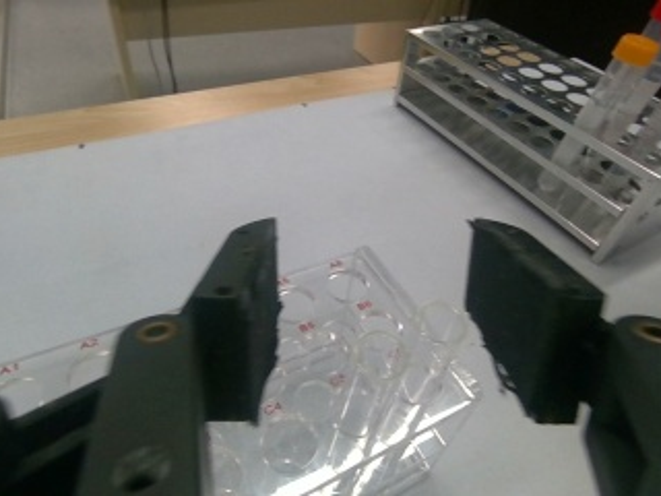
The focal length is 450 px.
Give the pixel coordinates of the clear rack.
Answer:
(345, 381)

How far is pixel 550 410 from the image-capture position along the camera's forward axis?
3.14 inches

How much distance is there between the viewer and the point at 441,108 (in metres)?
0.412

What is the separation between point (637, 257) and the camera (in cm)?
31.8

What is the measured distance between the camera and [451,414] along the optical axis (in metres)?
0.151

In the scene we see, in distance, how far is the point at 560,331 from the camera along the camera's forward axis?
75mm

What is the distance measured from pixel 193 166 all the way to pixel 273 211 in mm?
82

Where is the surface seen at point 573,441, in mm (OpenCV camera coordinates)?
(118, 94, 218)

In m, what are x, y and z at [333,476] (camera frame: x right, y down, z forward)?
(0.001, 0.069, 0.136)

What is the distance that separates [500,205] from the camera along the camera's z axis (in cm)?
34.8

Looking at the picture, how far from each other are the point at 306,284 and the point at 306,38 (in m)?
2.465

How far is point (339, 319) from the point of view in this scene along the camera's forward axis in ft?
0.568

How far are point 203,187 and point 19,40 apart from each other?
2454 mm

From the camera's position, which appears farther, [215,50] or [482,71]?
[215,50]

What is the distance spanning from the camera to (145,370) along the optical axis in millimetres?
64

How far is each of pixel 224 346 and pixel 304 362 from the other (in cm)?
8.5

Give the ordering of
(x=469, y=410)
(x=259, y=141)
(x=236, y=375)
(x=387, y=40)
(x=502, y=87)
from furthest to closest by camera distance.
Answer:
(x=387, y=40) → (x=259, y=141) → (x=502, y=87) → (x=469, y=410) → (x=236, y=375)

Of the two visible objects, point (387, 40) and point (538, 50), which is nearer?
point (538, 50)
